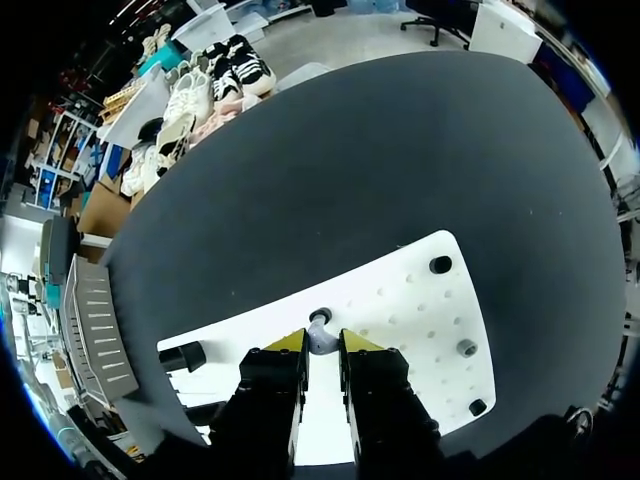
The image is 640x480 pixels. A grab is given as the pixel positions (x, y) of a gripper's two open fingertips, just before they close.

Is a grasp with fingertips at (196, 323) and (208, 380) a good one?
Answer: Yes

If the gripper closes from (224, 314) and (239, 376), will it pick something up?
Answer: No

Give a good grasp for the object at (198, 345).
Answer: [[179, 330], [230, 369]]

